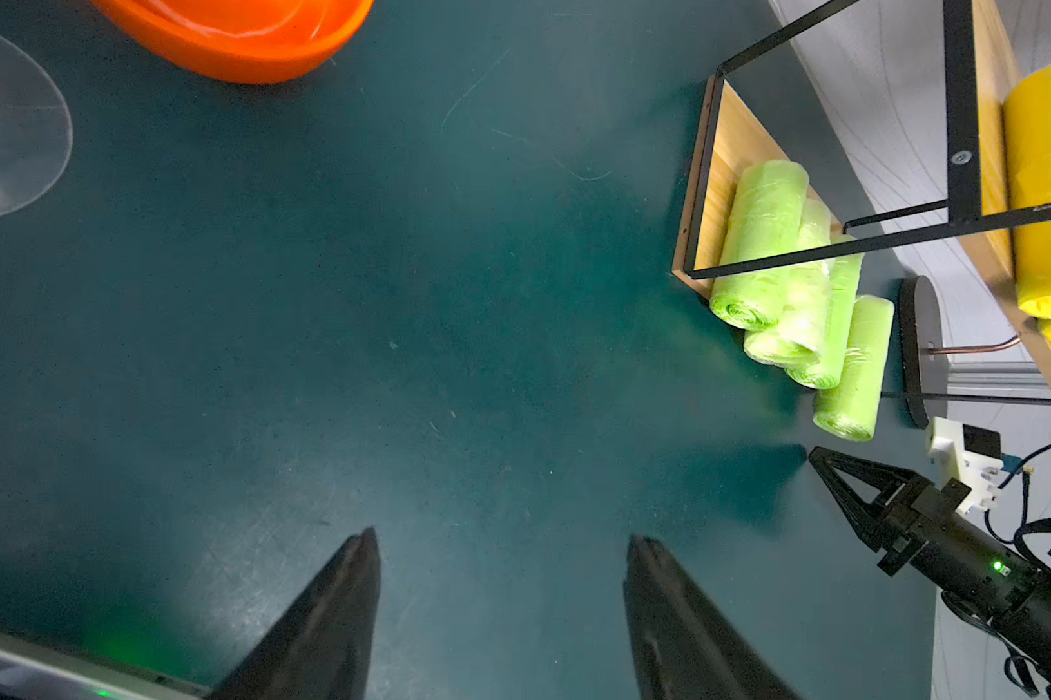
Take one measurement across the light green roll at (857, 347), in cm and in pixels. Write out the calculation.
Real span ≈ 13.9 cm
Edge pixels: (840, 436), (867, 296)
Span in the image = √((867 - 840)² + (436 - 296)²) = 143 px
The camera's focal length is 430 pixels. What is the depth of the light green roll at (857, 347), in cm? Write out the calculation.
Distance = focal length · real span / span in the image = 430 · 13.9 / 143 = 41.8 cm
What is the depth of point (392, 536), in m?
0.216
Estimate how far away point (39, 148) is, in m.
0.160
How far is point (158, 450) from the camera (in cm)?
17.1
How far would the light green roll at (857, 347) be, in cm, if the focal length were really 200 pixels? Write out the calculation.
Distance = focal length · real span / span in the image = 200 · 13.9 / 143 = 19.4 cm
